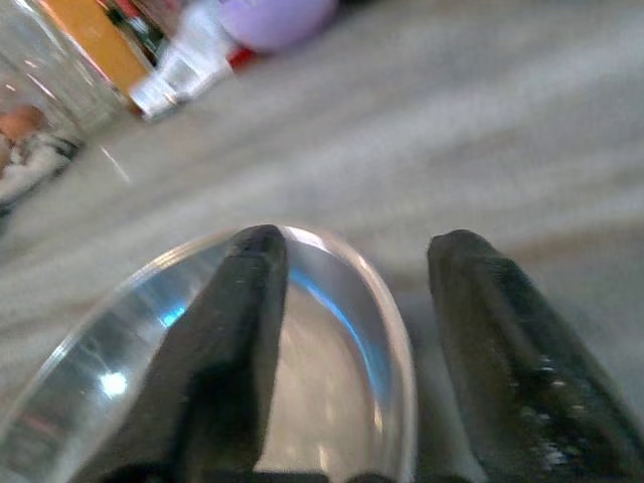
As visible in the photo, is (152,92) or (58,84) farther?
(58,84)

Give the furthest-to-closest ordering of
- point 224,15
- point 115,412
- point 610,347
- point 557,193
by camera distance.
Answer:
1. point 224,15
2. point 115,412
3. point 557,193
4. point 610,347

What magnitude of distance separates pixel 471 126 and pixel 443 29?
121 mm

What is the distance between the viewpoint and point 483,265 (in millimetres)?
78

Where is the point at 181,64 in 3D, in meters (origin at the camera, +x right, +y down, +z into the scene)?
(-0.155, -0.186, 0.440)

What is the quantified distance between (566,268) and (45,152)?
0.545 metres

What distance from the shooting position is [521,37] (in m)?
0.213

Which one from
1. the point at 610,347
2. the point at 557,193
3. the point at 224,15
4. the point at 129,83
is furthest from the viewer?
the point at 129,83

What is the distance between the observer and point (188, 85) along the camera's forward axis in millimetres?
434

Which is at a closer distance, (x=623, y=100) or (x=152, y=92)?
(x=623, y=100)

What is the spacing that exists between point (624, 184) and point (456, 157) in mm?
60

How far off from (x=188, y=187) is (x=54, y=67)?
42.9 centimetres

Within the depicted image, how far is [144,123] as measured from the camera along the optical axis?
0.411 metres

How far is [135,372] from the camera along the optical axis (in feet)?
0.611

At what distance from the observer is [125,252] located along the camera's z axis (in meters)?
0.238

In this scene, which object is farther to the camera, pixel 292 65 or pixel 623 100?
pixel 292 65

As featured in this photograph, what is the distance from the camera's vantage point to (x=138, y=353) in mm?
190

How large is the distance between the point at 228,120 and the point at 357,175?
0.569 ft

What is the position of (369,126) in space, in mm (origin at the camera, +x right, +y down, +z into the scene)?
(25, -59, 219)

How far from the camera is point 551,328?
63 millimetres

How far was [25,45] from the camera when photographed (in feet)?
1.701

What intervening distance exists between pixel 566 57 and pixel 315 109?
14.1 cm

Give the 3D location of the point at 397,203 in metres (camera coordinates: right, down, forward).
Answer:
(0.030, -0.013, 0.165)
